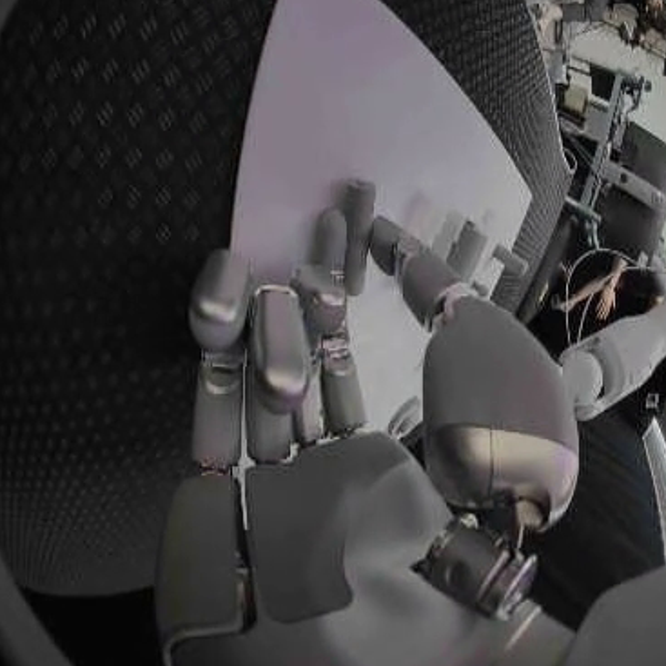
### Farther one, pixel (169,405) or pixel (354,126)?
pixel (169,405)

### camera distance: pixel (285,216) less than pixel (387,367)?
yep

### Determine whether pixel (365,53) is positioned at a distance of less than 17 cm from the camera.
yep

